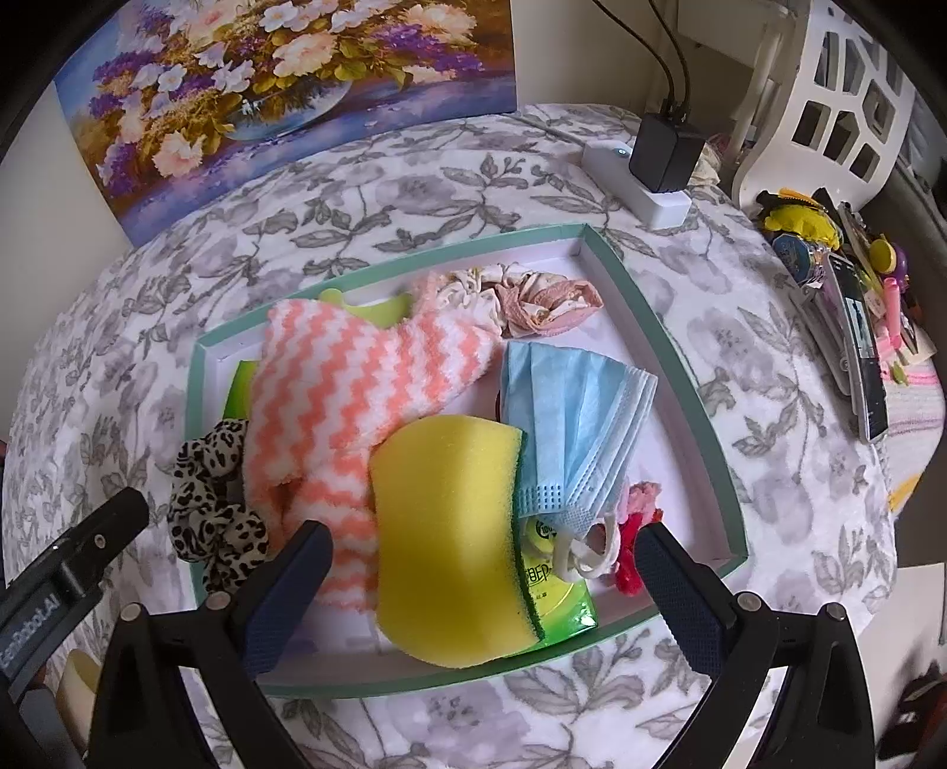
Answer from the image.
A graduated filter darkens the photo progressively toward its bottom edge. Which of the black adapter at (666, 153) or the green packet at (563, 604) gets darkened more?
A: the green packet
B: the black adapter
A

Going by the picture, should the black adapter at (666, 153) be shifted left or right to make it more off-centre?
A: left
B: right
B

